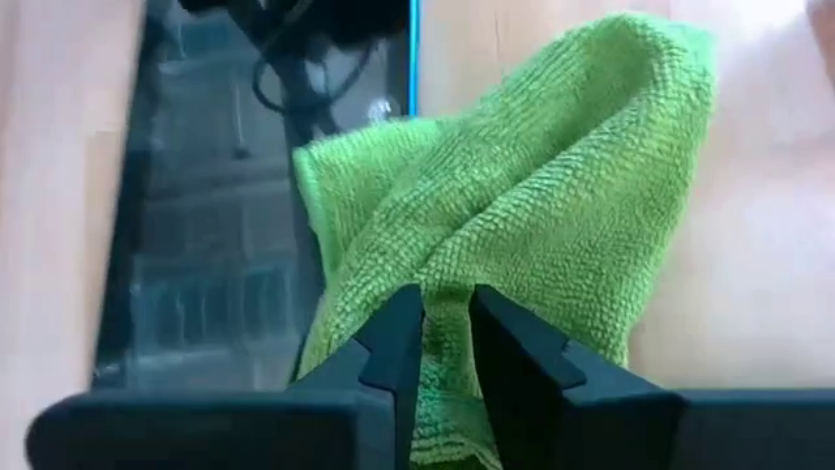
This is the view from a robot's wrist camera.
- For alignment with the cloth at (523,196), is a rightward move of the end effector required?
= yes
